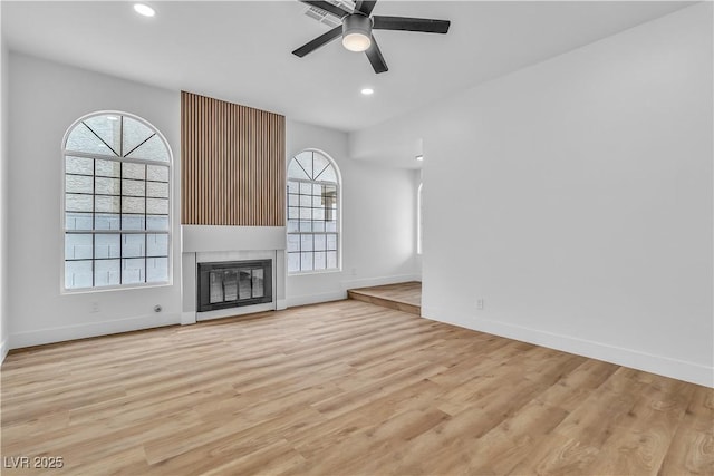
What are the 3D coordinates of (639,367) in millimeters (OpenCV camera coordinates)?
(2579, 1180, 3189)

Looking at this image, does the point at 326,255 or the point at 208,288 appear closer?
the point at 208,288

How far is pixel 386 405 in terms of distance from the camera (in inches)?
99.9

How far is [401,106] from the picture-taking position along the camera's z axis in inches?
205

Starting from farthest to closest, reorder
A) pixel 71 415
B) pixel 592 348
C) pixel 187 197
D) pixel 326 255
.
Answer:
pixel 326 255 > pixel 187 197 > pixel 592 348 > pixel 71 415

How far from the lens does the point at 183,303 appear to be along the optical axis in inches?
190

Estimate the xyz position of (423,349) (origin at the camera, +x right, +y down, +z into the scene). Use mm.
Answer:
(710, 1193, 3738)

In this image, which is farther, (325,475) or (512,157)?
(512,157)

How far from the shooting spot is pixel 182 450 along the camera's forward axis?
6.60ft

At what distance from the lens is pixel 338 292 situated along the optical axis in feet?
21.4

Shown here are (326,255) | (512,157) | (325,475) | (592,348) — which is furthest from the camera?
(326,255)

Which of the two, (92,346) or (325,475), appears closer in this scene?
(325,475)

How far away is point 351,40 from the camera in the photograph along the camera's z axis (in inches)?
103

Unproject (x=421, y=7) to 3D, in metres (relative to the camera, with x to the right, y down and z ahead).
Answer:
(0.53, -1.91, 2.89)

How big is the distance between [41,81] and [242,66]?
7.24 feet

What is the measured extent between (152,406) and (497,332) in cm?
360

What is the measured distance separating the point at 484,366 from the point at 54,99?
17.8ft

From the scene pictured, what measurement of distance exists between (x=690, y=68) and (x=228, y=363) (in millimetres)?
4855

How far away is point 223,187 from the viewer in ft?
16.9

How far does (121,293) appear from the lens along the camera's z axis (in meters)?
4.37

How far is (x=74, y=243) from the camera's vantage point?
4.16m

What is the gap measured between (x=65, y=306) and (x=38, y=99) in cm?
232

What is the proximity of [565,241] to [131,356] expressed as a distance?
465 cm
